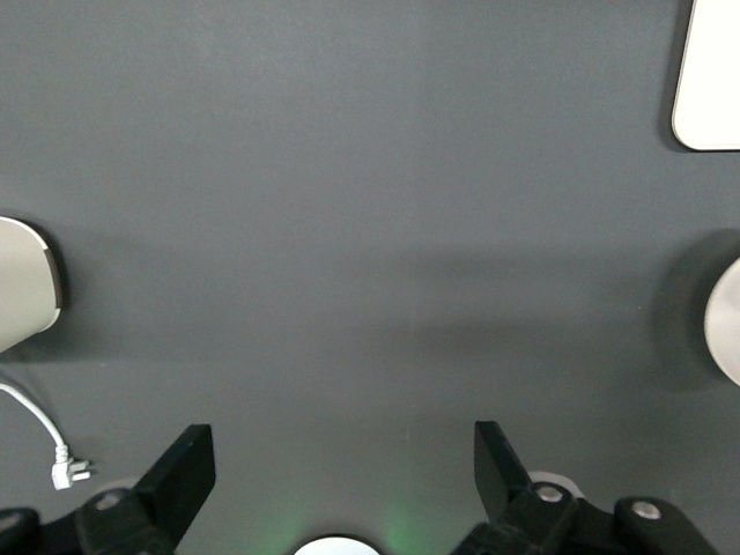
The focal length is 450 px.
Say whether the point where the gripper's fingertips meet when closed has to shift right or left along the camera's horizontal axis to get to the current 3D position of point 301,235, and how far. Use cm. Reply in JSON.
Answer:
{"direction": "left", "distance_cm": 7.0}

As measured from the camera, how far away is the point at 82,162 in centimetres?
47.4

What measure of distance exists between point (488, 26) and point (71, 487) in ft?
2.510

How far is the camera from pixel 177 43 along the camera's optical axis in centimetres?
43.8

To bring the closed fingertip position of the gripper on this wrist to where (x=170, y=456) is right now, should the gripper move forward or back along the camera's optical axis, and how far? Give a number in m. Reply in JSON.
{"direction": "back", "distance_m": 0.036}

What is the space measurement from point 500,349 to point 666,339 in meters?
0.198

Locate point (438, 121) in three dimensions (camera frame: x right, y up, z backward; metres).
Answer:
(0.067, 0.164, -0.458)

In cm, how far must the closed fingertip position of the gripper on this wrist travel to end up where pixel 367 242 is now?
35.0

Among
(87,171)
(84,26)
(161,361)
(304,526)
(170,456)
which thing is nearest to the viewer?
(170,456)

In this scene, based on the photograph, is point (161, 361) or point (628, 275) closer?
point (628, 275)

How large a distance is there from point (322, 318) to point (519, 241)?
24.1 cm

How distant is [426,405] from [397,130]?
0.329 metres

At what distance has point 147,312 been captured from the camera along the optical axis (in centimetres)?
52.7

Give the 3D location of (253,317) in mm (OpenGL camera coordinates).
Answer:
(-141, -41, -526)

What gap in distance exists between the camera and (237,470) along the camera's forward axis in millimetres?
595

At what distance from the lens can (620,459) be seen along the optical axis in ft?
1.907

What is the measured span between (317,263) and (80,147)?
0.909 ft

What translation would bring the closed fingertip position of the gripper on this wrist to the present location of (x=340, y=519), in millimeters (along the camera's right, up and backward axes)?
(-36, -267, -454)

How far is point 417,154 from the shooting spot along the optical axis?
468 millimetres

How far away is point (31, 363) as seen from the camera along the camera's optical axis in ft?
1.801

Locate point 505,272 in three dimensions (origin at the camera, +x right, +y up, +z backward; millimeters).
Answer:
(149, 12, -506)

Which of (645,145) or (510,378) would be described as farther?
(510,378)

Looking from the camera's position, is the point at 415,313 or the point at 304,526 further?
the point at 304,526

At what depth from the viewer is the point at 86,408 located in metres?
0.569

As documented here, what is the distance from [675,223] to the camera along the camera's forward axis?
0.486 m

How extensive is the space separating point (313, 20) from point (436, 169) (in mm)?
188

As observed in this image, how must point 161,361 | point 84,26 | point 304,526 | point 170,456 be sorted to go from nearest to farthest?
point 170,456
point 84,26
point 161,361
point 304,526
